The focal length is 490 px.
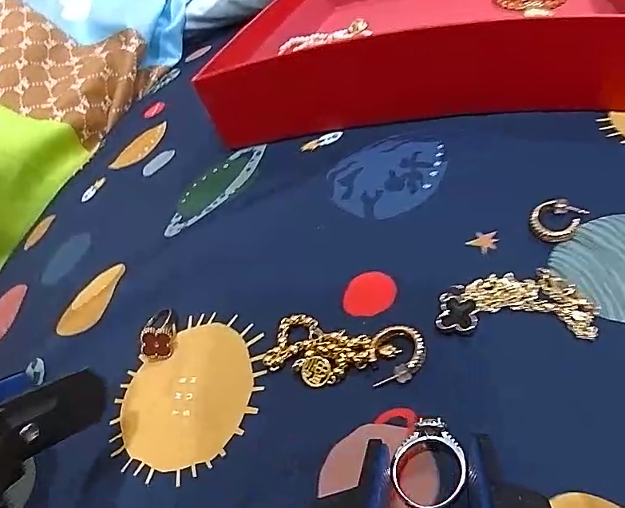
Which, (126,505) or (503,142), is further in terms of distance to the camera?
(503,142)

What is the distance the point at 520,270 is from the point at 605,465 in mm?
73

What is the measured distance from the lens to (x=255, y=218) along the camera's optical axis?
8.98 inches

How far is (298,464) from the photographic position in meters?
0.14

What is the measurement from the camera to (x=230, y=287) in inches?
8.00

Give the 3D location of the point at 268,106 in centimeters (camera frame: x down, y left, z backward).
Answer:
(-7.7, 2.5, -25.3)

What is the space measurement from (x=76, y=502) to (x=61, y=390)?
0.180 feet

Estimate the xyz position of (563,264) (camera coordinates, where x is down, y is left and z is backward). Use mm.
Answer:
(2, -83, -151)

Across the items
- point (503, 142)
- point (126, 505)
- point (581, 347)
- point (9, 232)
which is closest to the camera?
point (581, 347)

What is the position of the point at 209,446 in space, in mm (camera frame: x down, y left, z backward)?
(62, 37, -156)

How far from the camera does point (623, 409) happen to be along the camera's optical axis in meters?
0.11

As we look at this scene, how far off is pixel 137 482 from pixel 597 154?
220 millimetres

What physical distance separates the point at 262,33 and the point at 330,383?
0.25 meters

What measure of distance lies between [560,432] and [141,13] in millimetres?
538

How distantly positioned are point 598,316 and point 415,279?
0.06 m

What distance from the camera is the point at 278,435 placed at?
150 millimetres

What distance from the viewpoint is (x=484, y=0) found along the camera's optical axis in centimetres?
33.8

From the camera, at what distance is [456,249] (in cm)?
17.2

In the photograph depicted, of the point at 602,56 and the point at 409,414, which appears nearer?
the point at 409,414

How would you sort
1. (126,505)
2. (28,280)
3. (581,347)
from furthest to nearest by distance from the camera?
(28,280), (126,505), (581,347)

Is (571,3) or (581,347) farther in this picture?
(571,3)

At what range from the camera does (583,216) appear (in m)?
0.16

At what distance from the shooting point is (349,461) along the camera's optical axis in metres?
0.13
